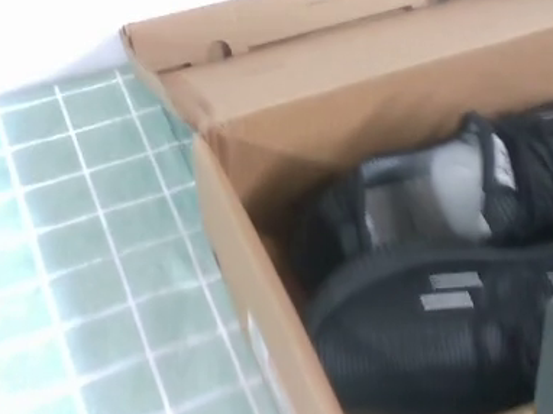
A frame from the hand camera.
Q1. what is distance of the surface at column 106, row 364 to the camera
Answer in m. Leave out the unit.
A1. 0.546

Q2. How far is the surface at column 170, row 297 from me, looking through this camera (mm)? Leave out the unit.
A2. 572

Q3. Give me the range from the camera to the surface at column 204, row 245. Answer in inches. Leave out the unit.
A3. 23.4

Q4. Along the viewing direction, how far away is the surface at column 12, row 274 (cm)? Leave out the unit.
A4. 58.5

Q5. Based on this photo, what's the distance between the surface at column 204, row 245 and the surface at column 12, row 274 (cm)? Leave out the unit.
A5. 12.8

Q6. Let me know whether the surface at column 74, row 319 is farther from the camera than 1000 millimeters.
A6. no

